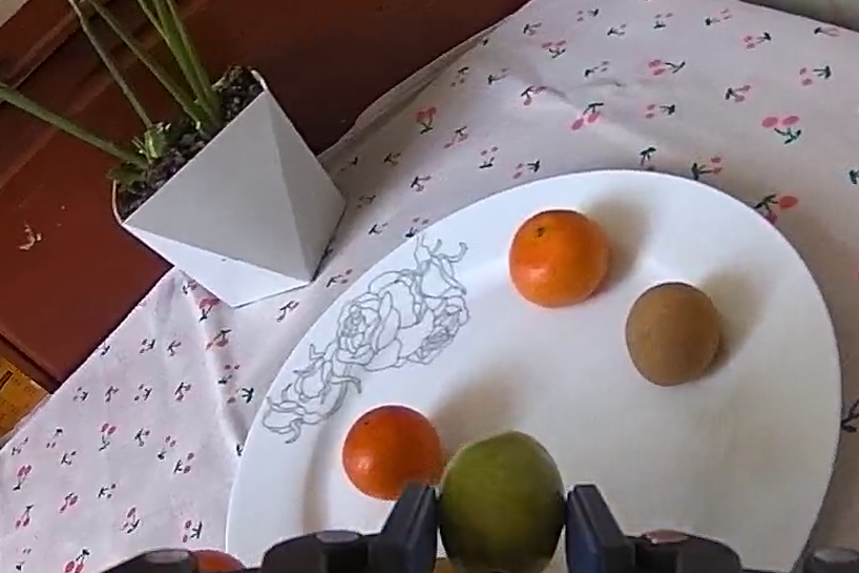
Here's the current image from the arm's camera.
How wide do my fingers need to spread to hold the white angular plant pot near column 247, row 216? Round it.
approximately 8 cm

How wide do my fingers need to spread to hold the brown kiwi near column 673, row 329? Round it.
approximately 3 cm

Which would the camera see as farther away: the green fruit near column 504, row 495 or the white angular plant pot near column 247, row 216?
the white angular plant pot

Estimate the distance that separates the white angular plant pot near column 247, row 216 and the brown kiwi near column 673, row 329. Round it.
approximately 21 cm

